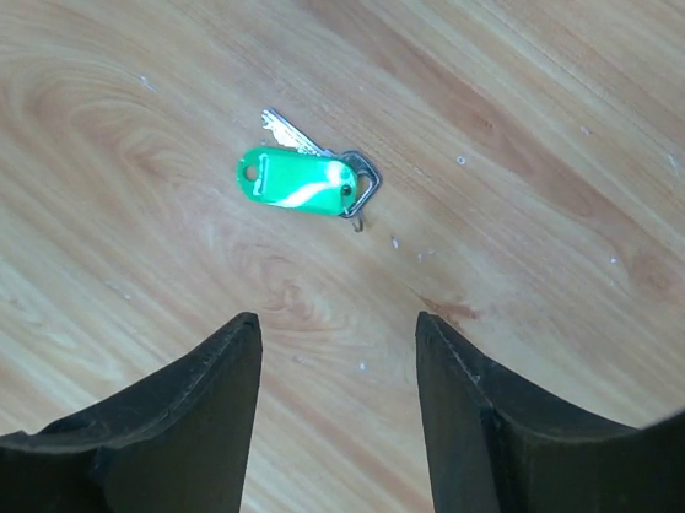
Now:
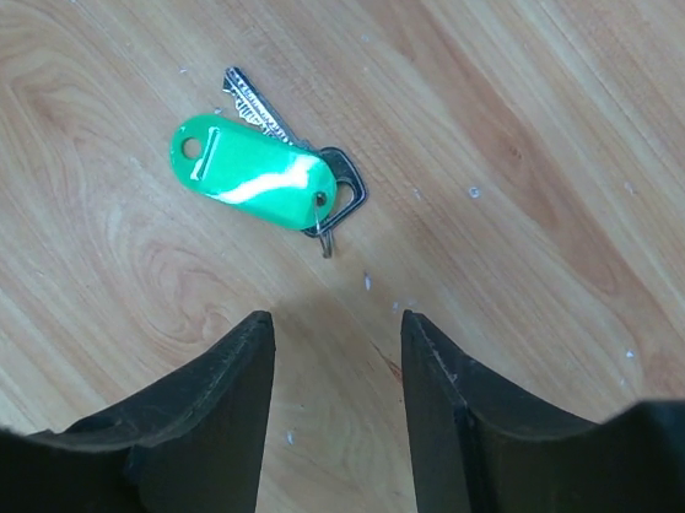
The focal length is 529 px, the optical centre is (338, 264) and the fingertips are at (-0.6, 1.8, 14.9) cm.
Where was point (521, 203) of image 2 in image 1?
[499, 160]
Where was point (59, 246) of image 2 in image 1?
[178, 259]
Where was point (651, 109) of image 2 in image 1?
[590, 65]
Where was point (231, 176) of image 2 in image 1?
[282, 187]
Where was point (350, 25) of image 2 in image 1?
[343, 58]
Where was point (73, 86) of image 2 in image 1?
[164, 148]
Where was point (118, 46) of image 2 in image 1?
[187, 113]
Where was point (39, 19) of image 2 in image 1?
[134, 107]
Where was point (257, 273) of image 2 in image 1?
[314, 251]
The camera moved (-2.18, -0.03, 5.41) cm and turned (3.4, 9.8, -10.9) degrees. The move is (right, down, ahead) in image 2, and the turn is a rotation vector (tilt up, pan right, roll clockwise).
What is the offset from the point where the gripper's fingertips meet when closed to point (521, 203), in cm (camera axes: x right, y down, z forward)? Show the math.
Same point in image 1: (499, 160)
Lens distortion: small
Corrected for the turn = (499, 160) rotated by (-3.4, -9.8, 10.9) degrees = (417, 218)
Parallax in x = 417 - 521 = -104 px
Pixels from centre = 417 - 338 = 79 px
Depth = (focal length * move right - pixels from centre * move ahead) / parallax = (529 * (-2.18) - 79 * 5.41) / (-104) = (-1153.22 - 427.39) / (-104) = -1580.61 / (-104) = 15.2 cm
Right of the camera = (x - centre x) * depth / focal length = (521 - 338) * 15.2 / 529 = 5.3 cm
Down from the camera = (y - centre y) * depth / focal length = (203 - 264) * 15.2 / 529 = -1.8 cm
From the fingertips = (right, down, depth) - fingertips = (5.3, -1.8, 15.2) - (-0.6, 1.8, 14.9) = (5.9, -3.6, 0.3) cm
Between the fingers? no
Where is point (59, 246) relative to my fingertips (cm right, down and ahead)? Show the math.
Same point in image 1: (178, 259)
Lens distortion: small, but the shift is too small to rely on once the turn is undone
Depth by eye ≈ 15.4 cm
Right of the camera = (x - centre x) * depth / focal length = (59 - 338) * 15.4 / 529 = -8.1 cm
Down from the camera = (y - centre y) * depth / focal length = (246 - 264) * 15.4 / 529 = -0.5 cm
From the fingertips = (right, down, depth) - fingertips = (-8.1, -0.5, 15.4) - (-0.6, 1.8, 14.9) = (-7.5, -2.3, 0.5) cm
Between the fingers? no
